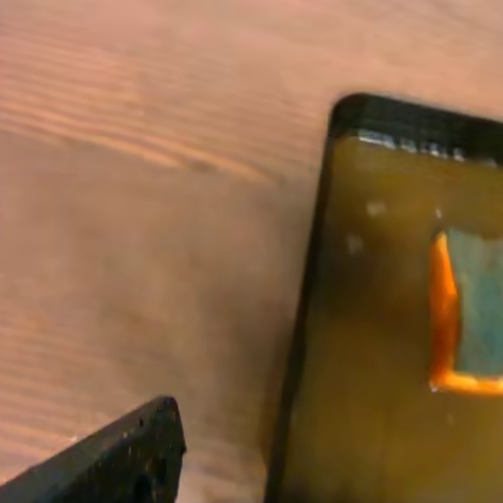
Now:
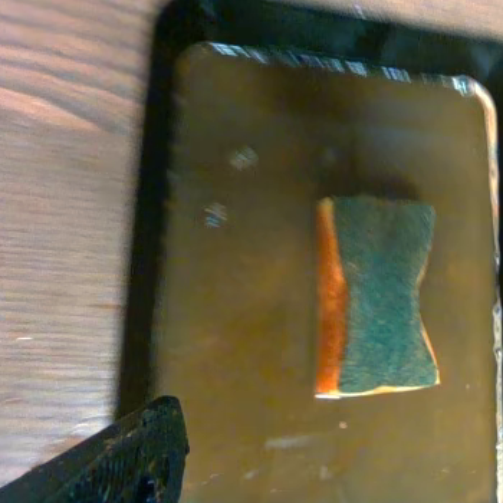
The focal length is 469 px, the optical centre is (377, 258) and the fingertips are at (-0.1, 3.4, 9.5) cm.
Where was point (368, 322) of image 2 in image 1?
[476, 321]
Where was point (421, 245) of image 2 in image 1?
out of view
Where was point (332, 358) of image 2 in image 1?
[447, 350]
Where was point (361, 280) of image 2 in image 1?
[470, 290]
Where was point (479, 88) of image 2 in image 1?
out of view
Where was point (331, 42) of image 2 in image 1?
[441, 135]
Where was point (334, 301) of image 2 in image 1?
[446, 309]
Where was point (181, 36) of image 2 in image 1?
[340, 127]
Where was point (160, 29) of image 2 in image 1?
[330, 121]
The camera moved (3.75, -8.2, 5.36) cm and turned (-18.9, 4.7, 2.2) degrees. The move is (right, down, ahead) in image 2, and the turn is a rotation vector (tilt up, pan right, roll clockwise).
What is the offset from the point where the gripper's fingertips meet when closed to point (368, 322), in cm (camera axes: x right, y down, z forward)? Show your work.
Same point in image 1: (476, 321)
Lens distortion: small
With the camera's turn undone = (476, 321) rotated by (18.9, -4.7, -2.2) degrees = (436, 162)
Disparity in y = 162 − 322 = -160 px
Pixels from centre = 162 − 258 = -96 px
Depth = (focal length × move down − pixels from centre × move ahead) / disparity = (469 × (-8.2) − (-96) × 5.36) / (-160) = (-3845.8 − (-514.56)) / (-160) = -3331.24 / (-160) = 20.8 cm
Right of the camera = (x − centre x) × depth / focal length = (368 − 377) × 20.8 / 469 = -0.4 cm
Down from the camera = (y − centre y) × depth / focal length = (322 − 258) × 20.8 / 469 = 2.8 cm
Offset = (right, down, depth) − fingertips = (-0.4, 2.8, 20.8) − (-0.1, 3.4, 9.5) = (-0.3, -0.6, 11.3) cm
Between the fingers? no
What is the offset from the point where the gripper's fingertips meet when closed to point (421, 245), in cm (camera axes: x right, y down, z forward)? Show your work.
Same point in image 1: out of view, so can't triangulate
Estimated depth ≈ 21.9 cm
Right of the camera = (x − centre x) × depth / focal length = (421 − 377) × 21.9 / 469 = 2.1 cm
Down from the camera = (y − centre y) × depth / focal length = (245 − 258) × 21.9 / 469 = -0.6 cm
Offset = (right, down, depth) − fingertips = (2.1, -0.6, 21.9) − (-0.1, 3.4, 9.5) = (2.2, -4.0, 12.4) cm
Between the fingers? no
